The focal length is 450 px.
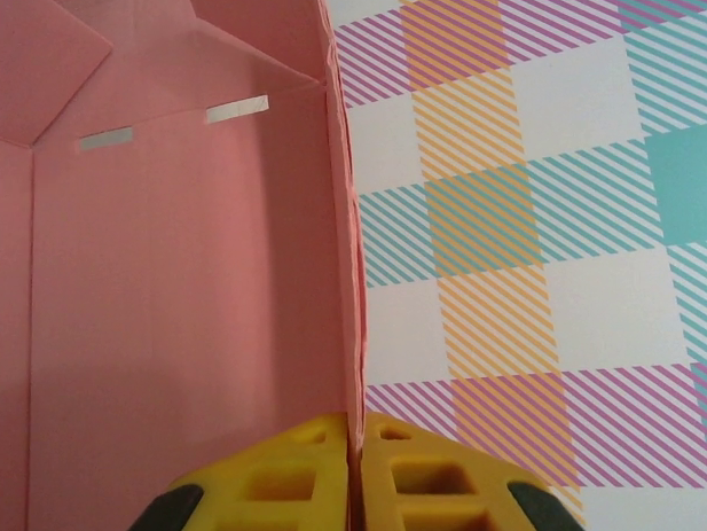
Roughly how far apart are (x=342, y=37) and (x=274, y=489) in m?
0.45

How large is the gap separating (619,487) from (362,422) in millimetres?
341

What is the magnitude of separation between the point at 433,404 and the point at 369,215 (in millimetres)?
174

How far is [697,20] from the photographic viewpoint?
341mm

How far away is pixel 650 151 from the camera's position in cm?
34.3

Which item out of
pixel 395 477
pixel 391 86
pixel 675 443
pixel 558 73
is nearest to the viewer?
pixel 395 477

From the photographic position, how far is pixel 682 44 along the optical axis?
1.123ft

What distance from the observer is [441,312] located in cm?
38.3

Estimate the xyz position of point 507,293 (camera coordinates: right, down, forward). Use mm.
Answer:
(125, 22, 367)

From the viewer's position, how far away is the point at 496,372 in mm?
364

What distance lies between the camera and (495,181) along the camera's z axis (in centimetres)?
37.9

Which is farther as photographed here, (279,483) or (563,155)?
(563,155)

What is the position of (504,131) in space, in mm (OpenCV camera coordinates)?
(127, -113, 380)

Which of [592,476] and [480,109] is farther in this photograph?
[480,109]

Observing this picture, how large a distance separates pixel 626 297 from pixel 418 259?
0.527ft

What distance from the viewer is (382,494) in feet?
0.20

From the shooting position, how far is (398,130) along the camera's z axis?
16.14 inches

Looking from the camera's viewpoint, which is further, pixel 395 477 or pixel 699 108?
pixel 699 108

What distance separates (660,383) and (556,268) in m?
0.11

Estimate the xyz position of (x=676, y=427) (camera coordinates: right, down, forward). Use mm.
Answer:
(230, 115, 321)

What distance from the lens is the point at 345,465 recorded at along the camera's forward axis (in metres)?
0.07

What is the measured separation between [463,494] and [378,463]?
0.042 ft

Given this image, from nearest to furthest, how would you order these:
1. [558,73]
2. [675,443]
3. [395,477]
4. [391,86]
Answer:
[395,477]
[675,443]
[558,73]
[391,86]
